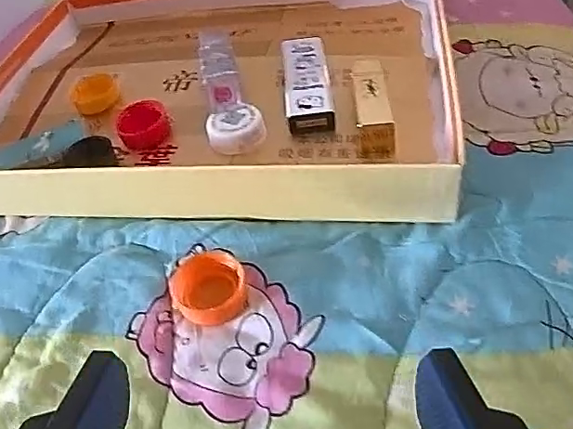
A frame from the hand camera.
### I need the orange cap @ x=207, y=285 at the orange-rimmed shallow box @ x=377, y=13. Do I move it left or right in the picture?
right

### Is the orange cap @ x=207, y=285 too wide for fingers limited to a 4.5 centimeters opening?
no

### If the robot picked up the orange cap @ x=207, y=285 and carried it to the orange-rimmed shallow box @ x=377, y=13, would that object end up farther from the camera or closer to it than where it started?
farther

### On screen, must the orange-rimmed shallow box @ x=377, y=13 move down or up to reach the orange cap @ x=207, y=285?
down

